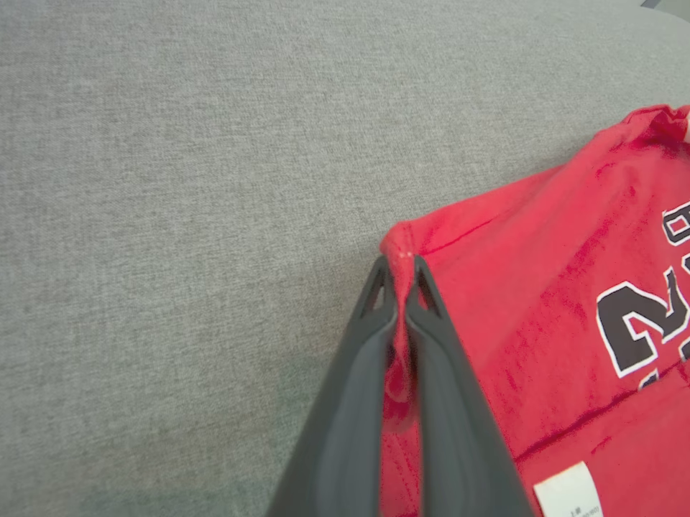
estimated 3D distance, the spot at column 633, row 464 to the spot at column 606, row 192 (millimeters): 151
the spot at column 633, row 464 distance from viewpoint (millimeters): 150
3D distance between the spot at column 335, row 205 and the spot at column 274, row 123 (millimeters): 52
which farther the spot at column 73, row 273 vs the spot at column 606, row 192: spot at column 606, row 192
